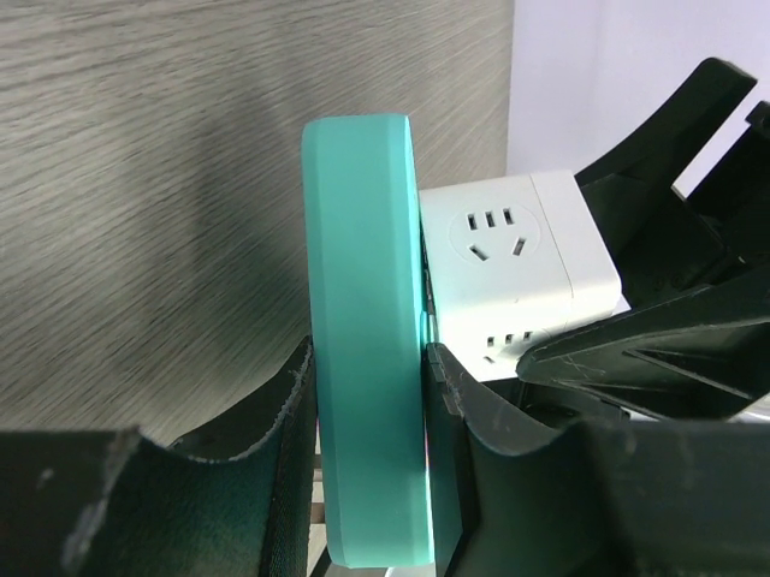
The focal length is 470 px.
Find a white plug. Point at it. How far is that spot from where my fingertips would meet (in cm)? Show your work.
Where the fingertips would meet: pixel (375, 349), depth: about 14.9 cm
White plug: pixel (522, 269), depth: about 15.3 cm
Ahead = object depth - fingertip depth = 15.3 - 14.9 = 0.4 cm
Right of the fingertips: about 4.8 cm
Down from the fingertips: about -2.5 cm
Distance = sqrt(ahead^2 + right^2 + down^2) = sqrt(0.4^2 + 4.8^2 + (-2.5)^2) = 5.4 cm
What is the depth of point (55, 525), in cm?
3.0
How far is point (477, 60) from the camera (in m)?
0.403
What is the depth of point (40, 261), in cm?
10.7
